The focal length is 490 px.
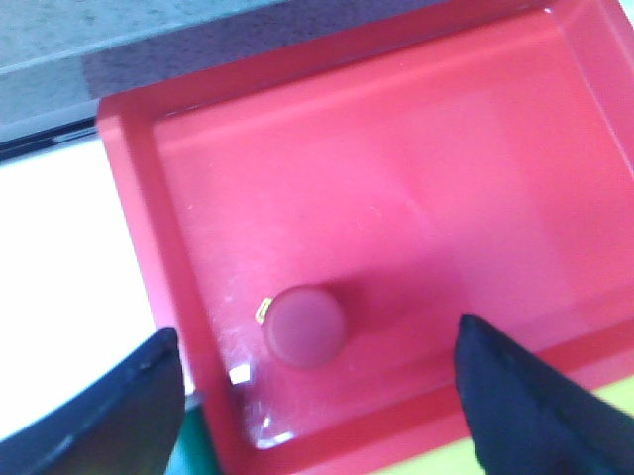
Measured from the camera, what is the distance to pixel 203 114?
0.314m

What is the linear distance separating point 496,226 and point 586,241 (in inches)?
2.24

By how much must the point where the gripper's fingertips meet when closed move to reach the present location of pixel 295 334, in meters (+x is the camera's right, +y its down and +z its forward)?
(-0.011, 0.016, 0.098)

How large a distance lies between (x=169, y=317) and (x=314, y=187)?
0.117 m

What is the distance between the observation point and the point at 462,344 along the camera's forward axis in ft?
0.359

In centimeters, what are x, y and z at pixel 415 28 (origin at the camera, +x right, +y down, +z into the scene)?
(6.4, -12.4, 30.8)

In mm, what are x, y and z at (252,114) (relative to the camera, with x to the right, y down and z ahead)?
(-40, -72, 316)

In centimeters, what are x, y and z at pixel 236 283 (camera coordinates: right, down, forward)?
(-4.7, 3.5, 29.5)

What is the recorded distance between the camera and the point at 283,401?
282 millimetres

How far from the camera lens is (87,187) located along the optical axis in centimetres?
30.5

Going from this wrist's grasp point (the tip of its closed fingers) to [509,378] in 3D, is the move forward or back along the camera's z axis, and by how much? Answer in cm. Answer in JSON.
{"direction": "back", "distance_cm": 3.0}

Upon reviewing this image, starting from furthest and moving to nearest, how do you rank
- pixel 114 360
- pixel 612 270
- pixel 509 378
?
pixel 612 270 > pixel 114 360 > pixel 509 378

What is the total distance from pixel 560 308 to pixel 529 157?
0.318 ft

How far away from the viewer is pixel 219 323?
289mm

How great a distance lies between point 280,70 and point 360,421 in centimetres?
21.2

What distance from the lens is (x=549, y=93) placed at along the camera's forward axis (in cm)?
32.8

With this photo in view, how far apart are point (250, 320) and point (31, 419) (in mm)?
131

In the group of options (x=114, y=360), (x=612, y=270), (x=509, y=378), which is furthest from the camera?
(x=612, y=270)

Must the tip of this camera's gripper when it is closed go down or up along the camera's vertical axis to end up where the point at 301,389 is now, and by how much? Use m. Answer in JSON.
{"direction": "down", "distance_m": 0.063}

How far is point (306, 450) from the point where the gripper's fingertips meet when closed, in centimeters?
17.4

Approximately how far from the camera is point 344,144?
0.317 m

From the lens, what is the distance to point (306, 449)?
0.873 feet

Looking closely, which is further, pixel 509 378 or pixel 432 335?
pixel 432 335

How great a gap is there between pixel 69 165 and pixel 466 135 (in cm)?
25.3

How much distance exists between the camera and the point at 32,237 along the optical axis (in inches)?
11.71

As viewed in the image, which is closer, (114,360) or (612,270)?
(114,360)

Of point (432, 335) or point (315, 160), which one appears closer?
point (432, 335)
